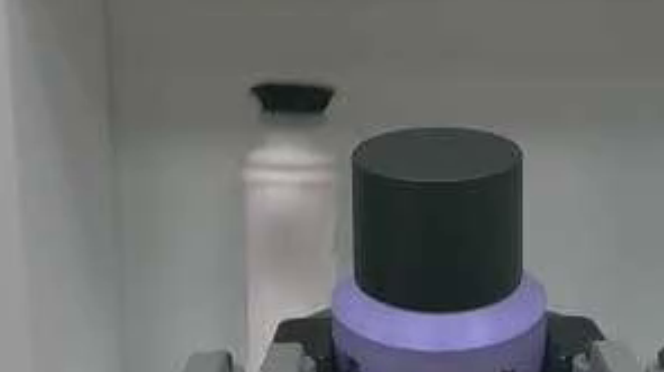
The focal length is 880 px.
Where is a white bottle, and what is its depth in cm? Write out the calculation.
Pixel: (288, 178)
Endpoints: (247, 231), (335, 231)
Size in the image = 335 - 247 = 88 px
True size ≈ 3.4 cm
Distance from the camera = focal length × true size / size in the image = 880 × 3.4 / 88 = 34.0 cm
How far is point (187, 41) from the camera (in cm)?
38.7
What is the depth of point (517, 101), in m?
0.382
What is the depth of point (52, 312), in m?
0.329
